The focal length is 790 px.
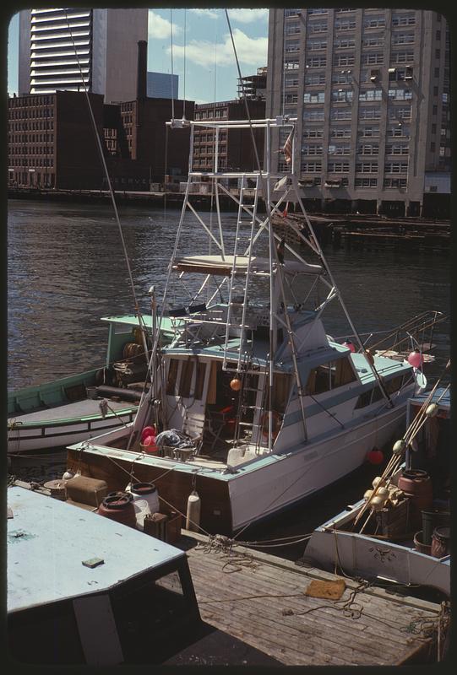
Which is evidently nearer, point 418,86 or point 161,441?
point 161,441

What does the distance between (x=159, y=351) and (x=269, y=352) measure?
188 cm

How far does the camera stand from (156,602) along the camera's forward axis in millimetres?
6094

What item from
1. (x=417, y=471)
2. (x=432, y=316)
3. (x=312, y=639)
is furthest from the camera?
(x=432, y=316)

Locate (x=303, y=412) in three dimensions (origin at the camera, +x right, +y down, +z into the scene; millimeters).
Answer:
(1216, 1209, 12758)

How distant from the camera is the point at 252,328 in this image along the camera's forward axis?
41.0ft

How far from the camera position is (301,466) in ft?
41.6

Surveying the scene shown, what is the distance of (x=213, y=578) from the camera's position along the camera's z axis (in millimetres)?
8969

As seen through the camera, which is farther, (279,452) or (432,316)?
(432,316)

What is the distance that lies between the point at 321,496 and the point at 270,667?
9113 millimetres

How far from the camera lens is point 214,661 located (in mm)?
5941

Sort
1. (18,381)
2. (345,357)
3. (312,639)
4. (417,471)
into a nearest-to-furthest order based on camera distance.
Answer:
(312,639) < (417,471) < (345,357) < (18,381)

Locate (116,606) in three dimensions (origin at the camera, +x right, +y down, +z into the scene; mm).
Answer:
(-822, 1969, 5773)

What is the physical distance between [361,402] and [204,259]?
418 centimetres

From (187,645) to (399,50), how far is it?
80.8 m

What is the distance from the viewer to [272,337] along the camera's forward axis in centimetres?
1237

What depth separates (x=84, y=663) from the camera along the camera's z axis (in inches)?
219

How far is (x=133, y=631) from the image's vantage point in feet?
19.1

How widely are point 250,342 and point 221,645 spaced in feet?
23.7

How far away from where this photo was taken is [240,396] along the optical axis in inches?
491

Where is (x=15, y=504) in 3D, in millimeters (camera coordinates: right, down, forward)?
(-1944, 1523, 7203)

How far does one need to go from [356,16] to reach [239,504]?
76.0m
